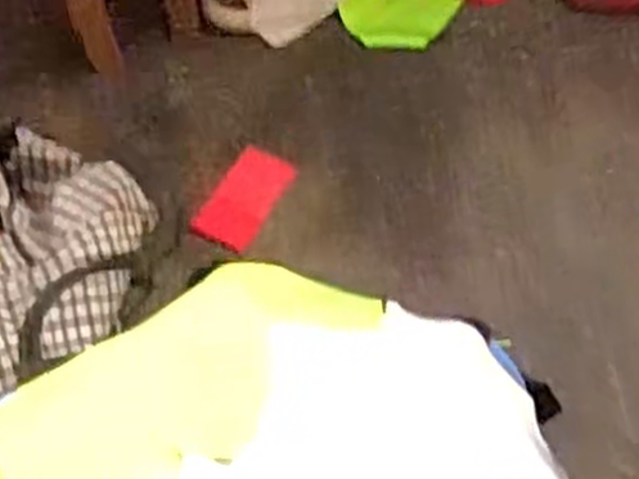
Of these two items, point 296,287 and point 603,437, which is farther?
point 603,437

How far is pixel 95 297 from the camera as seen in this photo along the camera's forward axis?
1.002m

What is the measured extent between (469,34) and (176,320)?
766 millimetres

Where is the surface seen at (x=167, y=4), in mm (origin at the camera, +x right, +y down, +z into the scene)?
(-180, -280, 1245)

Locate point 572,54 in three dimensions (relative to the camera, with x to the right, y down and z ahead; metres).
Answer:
(0.310, -0.227, 1.242)

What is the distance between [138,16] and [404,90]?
327mm

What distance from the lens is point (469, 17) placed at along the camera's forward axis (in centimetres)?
129.5

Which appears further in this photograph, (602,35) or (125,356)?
(602,35)

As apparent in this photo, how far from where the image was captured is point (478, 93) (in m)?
1.201

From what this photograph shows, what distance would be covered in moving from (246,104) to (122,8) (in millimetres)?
182

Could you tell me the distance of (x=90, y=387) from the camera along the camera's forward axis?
60.8cm

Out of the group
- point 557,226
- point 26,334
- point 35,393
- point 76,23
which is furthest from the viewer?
point 76,23

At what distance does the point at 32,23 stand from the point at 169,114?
17.6 centimetres

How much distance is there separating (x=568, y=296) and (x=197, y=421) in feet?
1.835

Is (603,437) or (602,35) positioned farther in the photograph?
(602,35)

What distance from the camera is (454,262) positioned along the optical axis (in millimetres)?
1076

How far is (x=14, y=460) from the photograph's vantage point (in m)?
0.583

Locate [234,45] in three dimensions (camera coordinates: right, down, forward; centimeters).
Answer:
(-10.2, -23.5, 125.9)

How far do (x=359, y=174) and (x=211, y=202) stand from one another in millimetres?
166

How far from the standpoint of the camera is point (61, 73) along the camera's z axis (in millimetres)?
1190

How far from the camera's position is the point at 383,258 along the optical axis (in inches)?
42.95

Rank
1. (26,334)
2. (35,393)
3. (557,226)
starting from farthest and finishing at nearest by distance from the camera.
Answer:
1. (557,226)
2. (26,334)
3. (35,393)

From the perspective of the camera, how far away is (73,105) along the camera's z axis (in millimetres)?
1182
